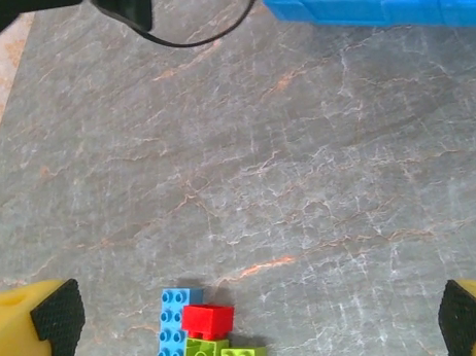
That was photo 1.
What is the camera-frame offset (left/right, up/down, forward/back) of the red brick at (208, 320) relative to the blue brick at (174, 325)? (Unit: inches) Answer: Right 1.3 inches, up 0.7 inches, back 1.2 inches.
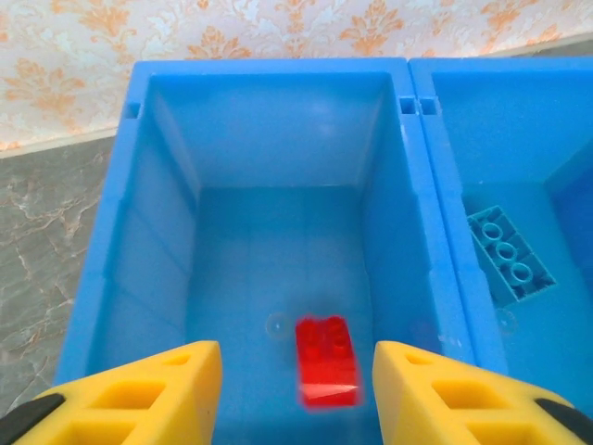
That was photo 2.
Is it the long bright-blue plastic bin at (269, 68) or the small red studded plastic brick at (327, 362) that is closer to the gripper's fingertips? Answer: The small red studded plastic brick.
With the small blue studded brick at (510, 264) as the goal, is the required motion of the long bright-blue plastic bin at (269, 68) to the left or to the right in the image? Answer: Right.
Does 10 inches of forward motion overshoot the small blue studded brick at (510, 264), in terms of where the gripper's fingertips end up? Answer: Yes.
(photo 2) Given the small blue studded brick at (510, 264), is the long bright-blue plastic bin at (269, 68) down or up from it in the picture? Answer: Up.
